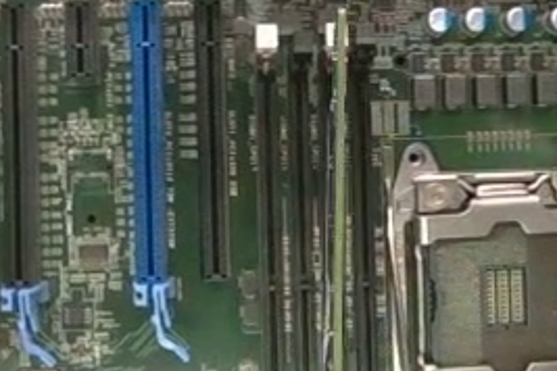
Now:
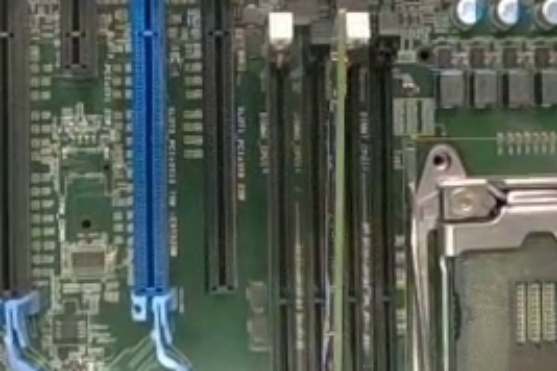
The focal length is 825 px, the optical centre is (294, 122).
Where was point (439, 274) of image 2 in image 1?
[414, 261]
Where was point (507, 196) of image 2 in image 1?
[477, 190]
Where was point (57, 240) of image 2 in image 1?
[64, 234]
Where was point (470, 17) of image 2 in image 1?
[440, 26]
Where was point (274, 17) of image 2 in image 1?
[261, 28]
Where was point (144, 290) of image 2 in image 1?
[145, 279]
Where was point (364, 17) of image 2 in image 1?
[343, 27]
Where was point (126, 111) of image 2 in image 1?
[126, 115]
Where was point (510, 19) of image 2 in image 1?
[477, 27]
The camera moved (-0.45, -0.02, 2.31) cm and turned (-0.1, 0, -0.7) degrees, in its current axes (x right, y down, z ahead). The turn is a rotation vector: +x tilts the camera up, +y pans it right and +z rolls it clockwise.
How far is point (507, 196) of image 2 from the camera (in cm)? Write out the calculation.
Same point in image 1: (477, 190)
Lens distortion: small
Corrected for the turn = (477, 190) rotated by (0.1, 0, 0.7) degrees = (476, 191)
Disparity in x = 476 − 507 = -31 px
Pixels from centre = 476 − 294 = 182 px
Depth = (focal length × move right − pixels from centre × move ahead) / disparity = (825 × (-0.45) − 182 × 2.31) / (-31) = (-371.25 − 420.42) / (-31) = -791.67 / (-31) = 25.5 cm
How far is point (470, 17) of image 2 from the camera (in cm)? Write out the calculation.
Same point in image 1: (440, 26)
Lens distortion: small
Corrected for the turn = (440, 26) rotated by (0.1, 0, 0.7) degrees = (441, 26)
Disparity in x = 441 − 470 = -29 px
Pixels from centre = 441 − 294 = 147 px
Depth = (focal length × move right − pixels from centre × move ahead) / disparity = (825 × (-0.45) − 147 × 2.31) / (-29) = (-371.25 − 339.57) / (-29) = -710.82 / (-29) = 24.5 cm
